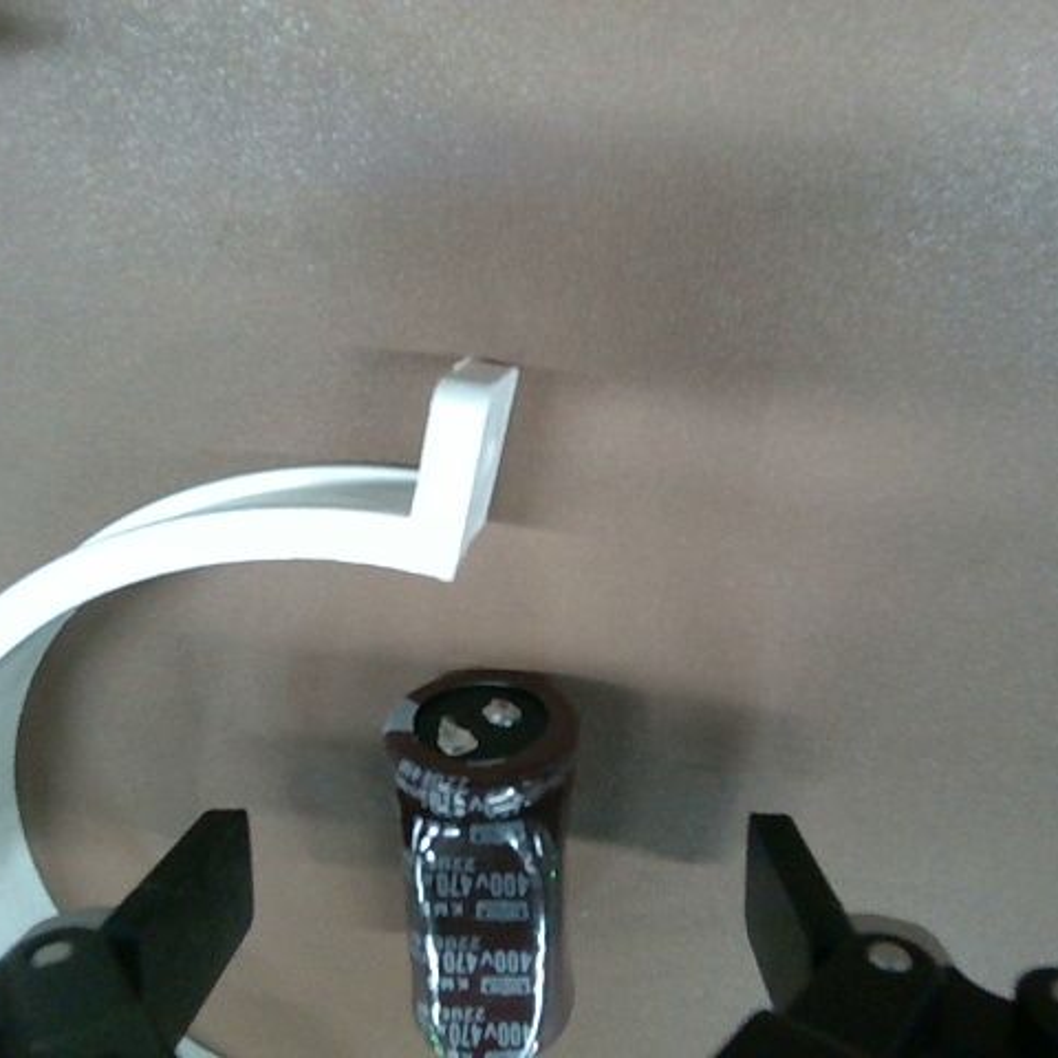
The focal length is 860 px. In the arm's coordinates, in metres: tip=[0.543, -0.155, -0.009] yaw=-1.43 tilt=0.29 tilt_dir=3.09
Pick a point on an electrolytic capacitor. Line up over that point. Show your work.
Electrolytic capacitor: at (483, 862)
Going straight down, the gripper lands at: (497, 861)
Offset right in the picture ~ 0.003 m
Offset up in the picture ~ 0.027 m
Picture right, in the arm's axes = (cos(yaw), sin(yaw)) = (cos(-1.43), sin(-1.43)) = (0.140, -0.990)
Picture up, in the arm's axes = (-sin(yaw), cos(yaw)) = (0.990, 0.140)
Move = offset right * picture right + offset up * picture up = 0.003 * (0.140, -0.990) + 0.027 * (0.990, 0.140) = (0.027, 0.001) m
Target = tip + move = (0.543, -0.155) + (0.027, 0.001) = (0.570, -0.154) m
Distance to move = sqrt(0.027**2 + 0.001**2) = 0.027 m
Already lined up (within 0.02 m)? 0.027 >= 0.02, so no
